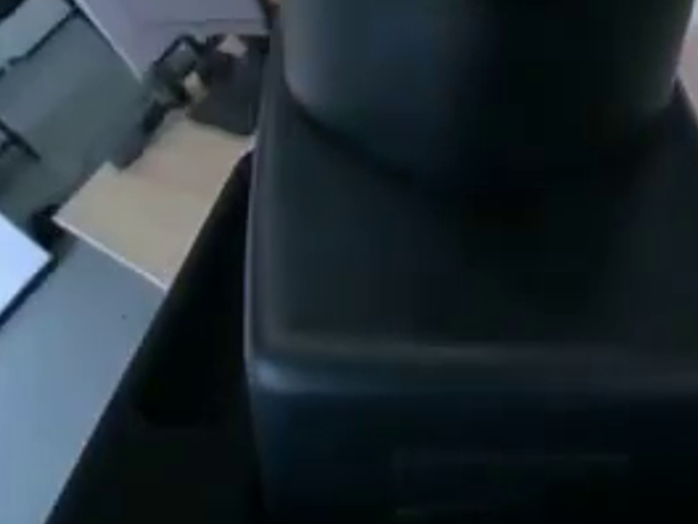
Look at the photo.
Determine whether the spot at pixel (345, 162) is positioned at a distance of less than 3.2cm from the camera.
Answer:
no
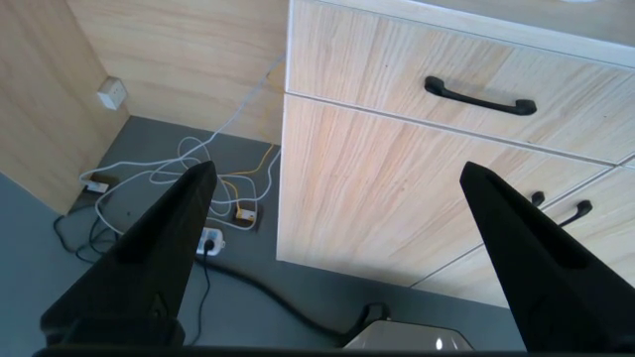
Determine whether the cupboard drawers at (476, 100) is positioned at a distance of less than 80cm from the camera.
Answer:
yes
